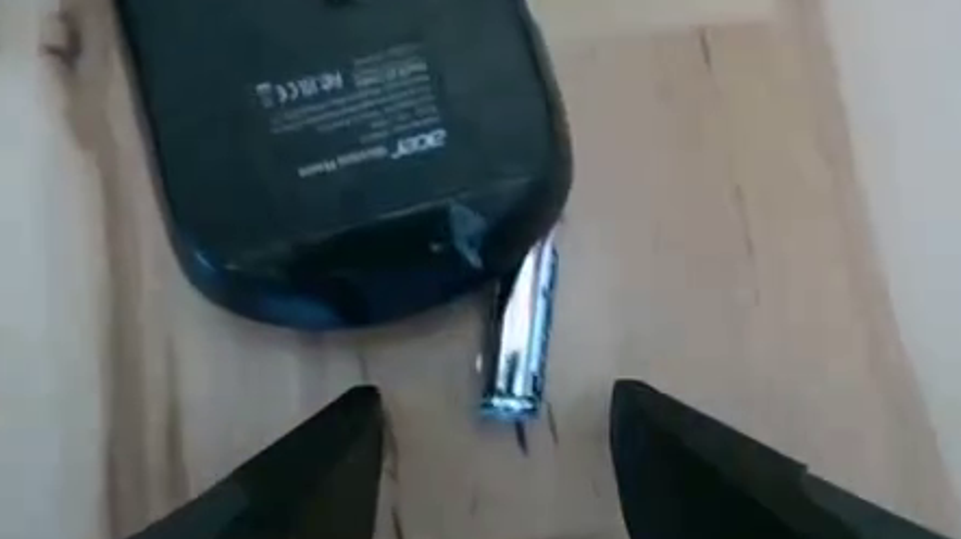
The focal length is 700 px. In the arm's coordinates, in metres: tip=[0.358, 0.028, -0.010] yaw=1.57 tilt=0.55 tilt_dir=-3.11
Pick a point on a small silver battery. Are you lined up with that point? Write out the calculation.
Small silver battery: at (520, 316)
Where the gripper would land: (504, 416)
Error right in the picture ~ 0.003 m
Error up in the picture ~ 0.015 m
Picture right, in the arm's axes = (cos(yaw), sin(yaw)) = (cos(1.57), sin(1.57)) = (0.001, 1.000)
Picture up, in the arm's axes = (-sin(yaw), cos(yaw)) = (-1.000, 0.001)
Move = error right * picture right + error up * picture up = 0.003 * (0.001, 1.000) + 0.015 * (-1.000, 0.001) = (-0.015, 0.003) m
Goal = tip + move = (0.358, 0.028) + (-0.015, 0.003) = (0.343, 0.031) m
Length of the move = sqrt((-0.015)**2 + 0.003**2) = 0.015 m
Lined up (within 0.02 m)? 0.015 < 0.02, so yes
